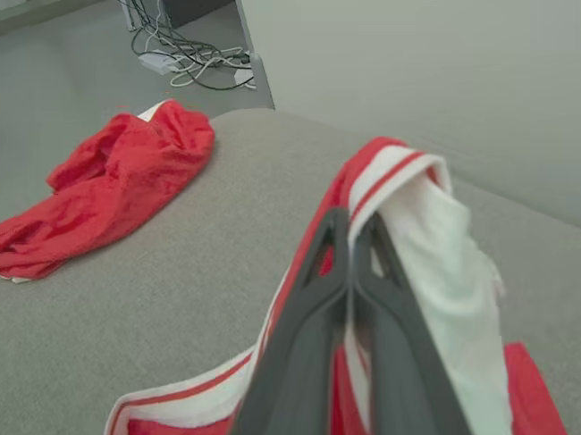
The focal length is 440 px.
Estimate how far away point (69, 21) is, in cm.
222.5
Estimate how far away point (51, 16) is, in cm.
226.8
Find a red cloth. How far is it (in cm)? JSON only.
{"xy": [133, 165], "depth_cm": 42.8}
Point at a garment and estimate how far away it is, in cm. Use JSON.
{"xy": [169, 422], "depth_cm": 27.1}
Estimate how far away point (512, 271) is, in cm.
33.9
